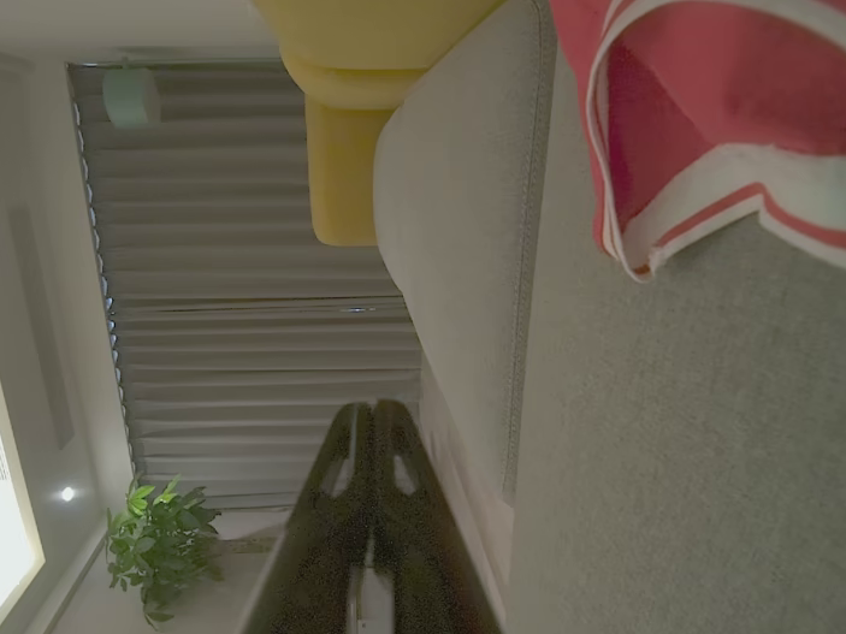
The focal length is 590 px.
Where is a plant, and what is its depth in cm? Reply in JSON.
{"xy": [159, 531], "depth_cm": 346.0}
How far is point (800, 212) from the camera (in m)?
0.117
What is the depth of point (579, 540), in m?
0.298
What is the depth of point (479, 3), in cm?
75.6
